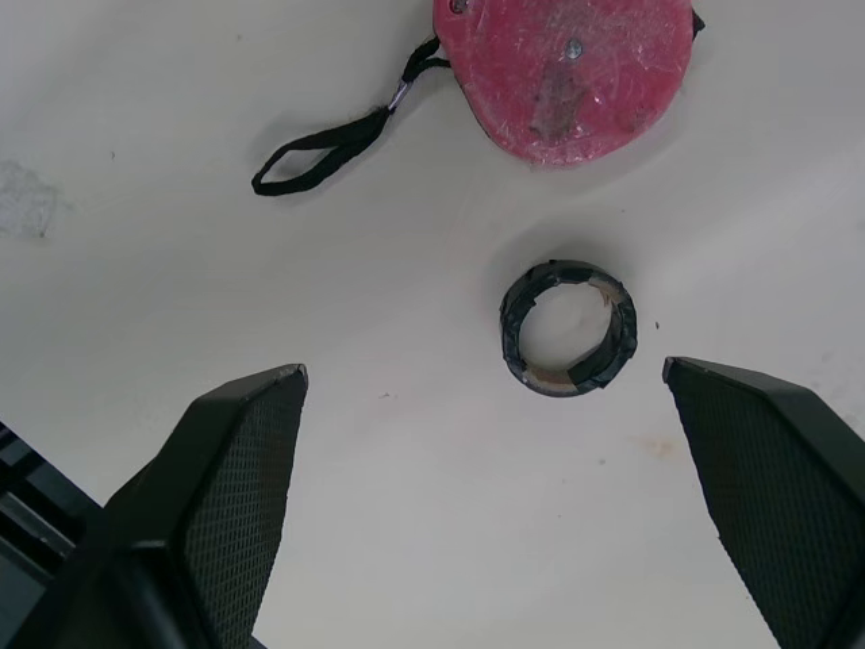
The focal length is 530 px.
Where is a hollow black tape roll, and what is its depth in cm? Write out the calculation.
Pixel: (592, 372)
Opposite edges: (502, 329), (637, 329)
Size in pixels = 637 - 502 = 135 px
Actual size ≈ 4.2 cm
Distance = focal length * actual size / size in pixels = 530 * 4.2 / 135 = 16.5 cm
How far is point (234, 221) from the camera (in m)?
0.168
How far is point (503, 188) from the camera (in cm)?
16.4
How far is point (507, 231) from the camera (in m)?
0.169
